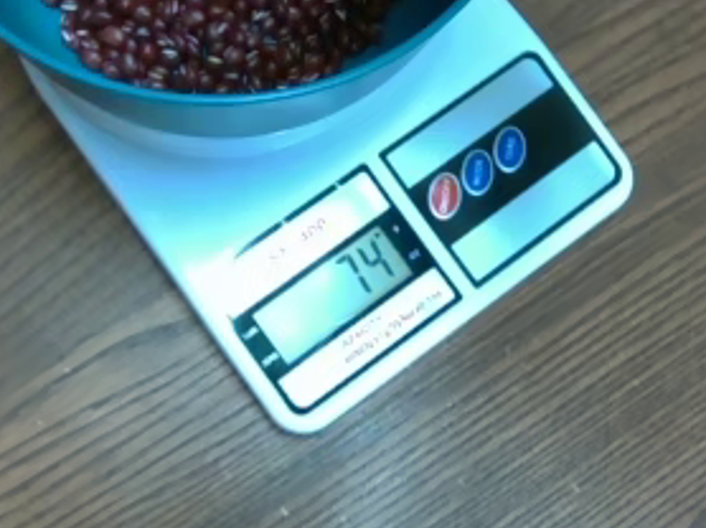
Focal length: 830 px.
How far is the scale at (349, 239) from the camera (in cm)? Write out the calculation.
True size ≈ 15.1 cm
Edges: (160, 259), (514, 7)
Size in the image = √((514 − 160)² + (259 − 7)²) = 435 px
Distance = focal length × true size ÷ size in the image = 830 × 15.1 ÷ 435 = 28.8 cm
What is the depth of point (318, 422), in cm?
26.5
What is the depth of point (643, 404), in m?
0.284
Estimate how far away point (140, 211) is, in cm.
27.1
